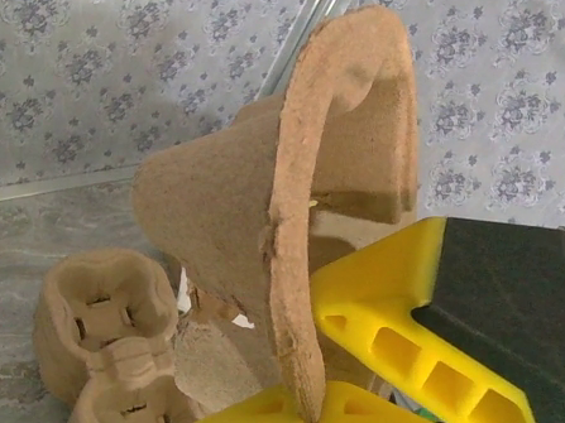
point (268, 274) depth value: 6.5 cm.
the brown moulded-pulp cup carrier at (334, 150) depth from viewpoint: 13.9 cm.
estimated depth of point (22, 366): 49.6 cm.
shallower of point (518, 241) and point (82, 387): Point (518, 241).
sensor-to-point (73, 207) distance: 64.7 cm.
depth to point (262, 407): 7.8 cm.
